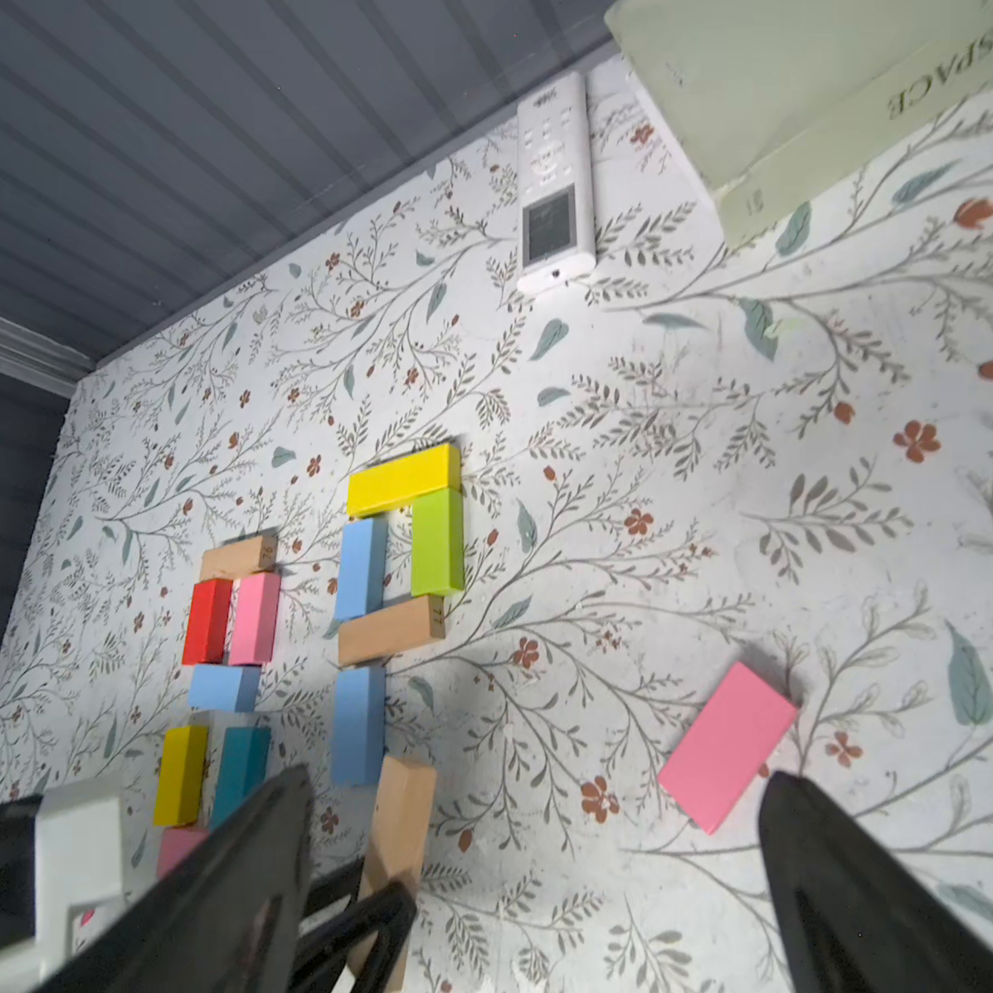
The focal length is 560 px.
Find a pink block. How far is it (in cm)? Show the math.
Position in the image: (747, 717)
Opposite edges: (682, 809), (768, 685)
Size in the image = √((768 − 682)² + (809 − 685)²) = 151 px
Physical size ≈ 6.1 cm
Distance = focal length × physical size ÷ size in the image = 560 × 6.1 ÷ 151 = 22.6 cm
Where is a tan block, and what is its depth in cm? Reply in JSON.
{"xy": [393, 630], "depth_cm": 33.9}
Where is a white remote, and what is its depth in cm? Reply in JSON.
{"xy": [553, 115], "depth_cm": 39.5}
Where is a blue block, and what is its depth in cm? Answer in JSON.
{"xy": [360, 686], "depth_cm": 33.9}
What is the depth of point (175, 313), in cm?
71.2
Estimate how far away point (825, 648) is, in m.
0.237
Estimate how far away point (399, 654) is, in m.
0.350
